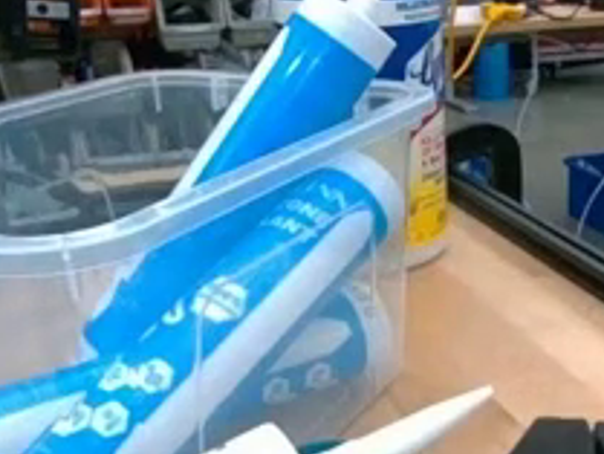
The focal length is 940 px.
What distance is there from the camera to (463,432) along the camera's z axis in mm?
427

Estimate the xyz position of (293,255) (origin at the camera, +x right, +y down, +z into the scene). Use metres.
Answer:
(-0.002, 0.011, 0.362)

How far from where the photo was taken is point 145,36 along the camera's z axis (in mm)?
2327

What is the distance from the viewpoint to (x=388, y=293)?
0.43 m

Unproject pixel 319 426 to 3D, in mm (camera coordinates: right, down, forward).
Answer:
(9, 87, 411)

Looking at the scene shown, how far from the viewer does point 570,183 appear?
9.617 feet

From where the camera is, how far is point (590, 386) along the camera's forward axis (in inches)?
17.85

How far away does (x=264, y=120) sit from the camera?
40.1 centimetres

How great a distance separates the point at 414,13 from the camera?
1.932 feet

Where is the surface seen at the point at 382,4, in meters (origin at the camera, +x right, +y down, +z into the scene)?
(0.052, -0.136, 0.584)

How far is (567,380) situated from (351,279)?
0.479ft

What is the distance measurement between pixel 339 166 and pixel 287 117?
32 millimetres

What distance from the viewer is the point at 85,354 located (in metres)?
0.32

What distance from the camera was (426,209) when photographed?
0.62m
